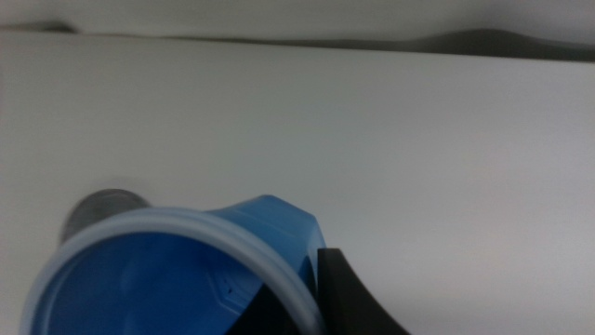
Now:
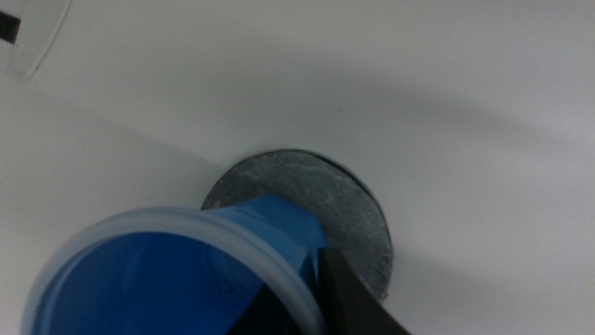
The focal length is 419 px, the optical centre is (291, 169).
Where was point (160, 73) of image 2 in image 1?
[45, 170]
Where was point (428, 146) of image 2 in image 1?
[168, 169]
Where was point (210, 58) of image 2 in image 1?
[69, 157]
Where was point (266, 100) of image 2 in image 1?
[97, 169]
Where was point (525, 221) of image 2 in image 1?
[212, 189]
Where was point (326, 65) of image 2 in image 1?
[122, 147]
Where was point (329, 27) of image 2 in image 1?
[121, 130]
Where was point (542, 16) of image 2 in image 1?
[200, 107]
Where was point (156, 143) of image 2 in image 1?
[45, 205]
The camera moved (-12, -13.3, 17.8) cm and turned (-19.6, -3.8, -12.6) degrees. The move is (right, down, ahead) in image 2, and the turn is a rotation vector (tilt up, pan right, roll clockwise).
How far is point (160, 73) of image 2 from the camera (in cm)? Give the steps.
Same point in image 1: (45, 170)
Lens distortion: small
Corrected for the turn = (45, 170) rotated by (19.6, 3.8, 12.6) degrees = (85, -30)
Parallax in y = -30 - 73 = -103 px
Pixels from centre = -30 - 169 = -199 px
Depth = (focal length * move down - pixels from centre * move ahead) / parallax = (419 * (-13.3) - (-199) * 17.8) / (-103) = (-5572.7 - (-3542.2)) / (-103) = -2030.5 / (-103) = 19.7 cm
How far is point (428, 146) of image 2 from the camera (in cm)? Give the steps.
Same point in image 1: (168, 169)
Lens distortion: small
Corrected for the turn = (168, 169) rotated by (19.6, 3.8, 12.6) degrees = (210, -4)
Parallax in x = 210 - 428 = -218 px
Pixels from centre = 210 - 291 = -81 px
Depth = (focal length * move right - pixels from centre * move ahead) / parallax = (419 * (-12) - (-81) * 17.8) / (-218) = (-5028 - (-1441.8)) / (-218) = -3586.2 / (-218) = 16.5 cm
